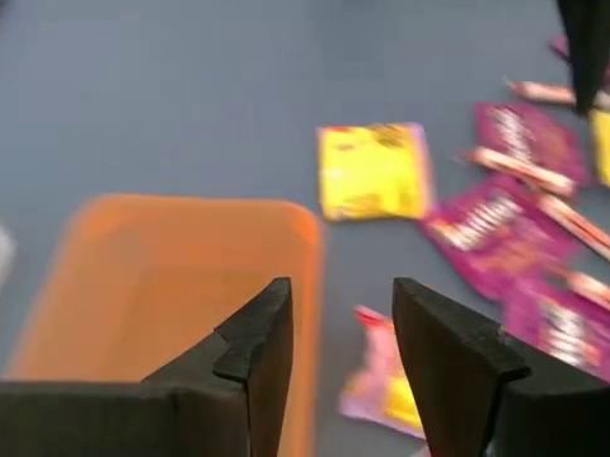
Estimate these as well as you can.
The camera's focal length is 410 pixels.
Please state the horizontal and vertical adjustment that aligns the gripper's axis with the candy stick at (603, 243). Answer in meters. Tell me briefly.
It's 0.181 m right and 0.041 m down.

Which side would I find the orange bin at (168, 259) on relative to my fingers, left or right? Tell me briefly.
The orange bin at (168, 259) lies to the gripper's left.

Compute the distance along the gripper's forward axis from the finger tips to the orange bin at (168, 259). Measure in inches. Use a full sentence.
Ignoring sideways offset, the orange bin at (168, 259) is ahead of the fingertips along the tool axis by 5.4 in.

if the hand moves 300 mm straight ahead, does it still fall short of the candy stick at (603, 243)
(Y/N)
N.

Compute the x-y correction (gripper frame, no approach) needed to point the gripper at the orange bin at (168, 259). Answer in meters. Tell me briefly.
Shift 0.096 m left and 0.048 m down.

